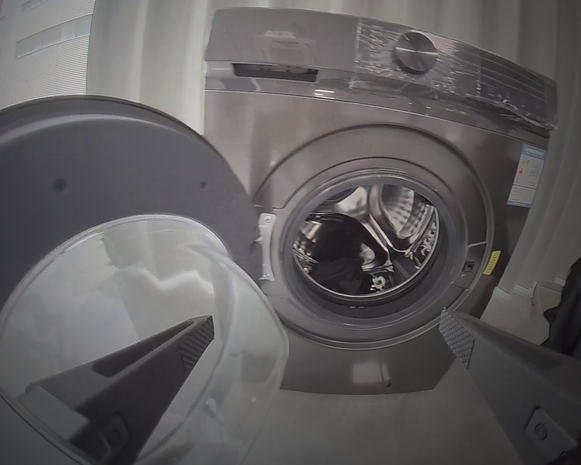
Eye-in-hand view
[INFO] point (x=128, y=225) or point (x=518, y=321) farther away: point (x=518, y=321)
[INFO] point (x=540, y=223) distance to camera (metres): 0.741
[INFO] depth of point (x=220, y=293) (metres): 0.242
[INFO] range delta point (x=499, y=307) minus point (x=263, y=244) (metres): 0.471
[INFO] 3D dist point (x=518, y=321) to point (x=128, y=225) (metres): 1.361
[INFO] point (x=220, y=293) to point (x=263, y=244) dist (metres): 0.180
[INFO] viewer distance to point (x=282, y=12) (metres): 0.246
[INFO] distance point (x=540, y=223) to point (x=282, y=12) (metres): 1.264
